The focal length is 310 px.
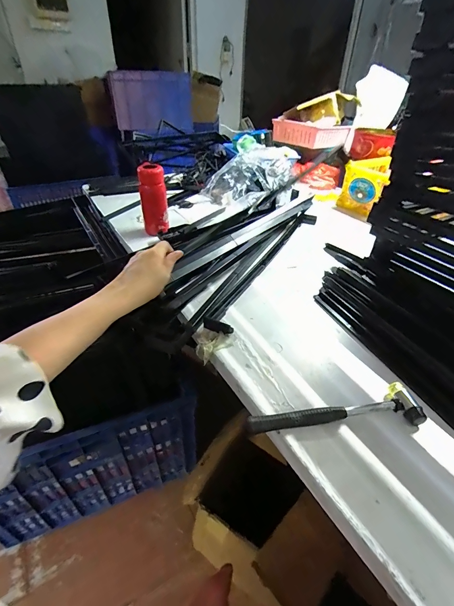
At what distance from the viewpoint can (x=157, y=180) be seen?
784 millimetres

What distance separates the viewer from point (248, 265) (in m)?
0.731

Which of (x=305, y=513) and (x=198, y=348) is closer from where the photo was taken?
(x=198, y=348)

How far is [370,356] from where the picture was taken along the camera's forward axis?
0.538 metres

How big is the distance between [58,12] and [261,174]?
1.721m

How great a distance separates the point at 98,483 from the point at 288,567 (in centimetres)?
56.6

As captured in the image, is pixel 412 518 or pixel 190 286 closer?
pixel 412 518

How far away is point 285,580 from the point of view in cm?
60.4

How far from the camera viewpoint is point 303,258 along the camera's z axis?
78.3cm

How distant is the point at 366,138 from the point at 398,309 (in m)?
0.831

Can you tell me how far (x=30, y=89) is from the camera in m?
1.820

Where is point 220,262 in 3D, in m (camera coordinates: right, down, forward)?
(-0.014, -0.093, 0.702)

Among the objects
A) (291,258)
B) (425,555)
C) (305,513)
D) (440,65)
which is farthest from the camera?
(291,258)

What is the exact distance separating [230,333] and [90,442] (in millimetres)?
484

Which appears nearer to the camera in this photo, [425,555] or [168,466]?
[425,555]

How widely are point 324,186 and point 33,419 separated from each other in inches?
47.29

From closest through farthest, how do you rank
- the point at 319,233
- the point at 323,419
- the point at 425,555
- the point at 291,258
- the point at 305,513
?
the point at 425,555 → the point at 323,419 → the point at 305,513 → the point at 291,258 → the point at 319,233

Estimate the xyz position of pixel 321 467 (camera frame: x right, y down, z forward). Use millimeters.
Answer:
(116, 201, 377)

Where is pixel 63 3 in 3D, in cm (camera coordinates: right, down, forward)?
(-86.5, -159.0, 163.5)

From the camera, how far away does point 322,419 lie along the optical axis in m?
0.410

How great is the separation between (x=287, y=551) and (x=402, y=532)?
1.288 feet

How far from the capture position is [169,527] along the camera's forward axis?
92.3 centimetres

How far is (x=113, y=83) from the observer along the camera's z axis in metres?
2.011
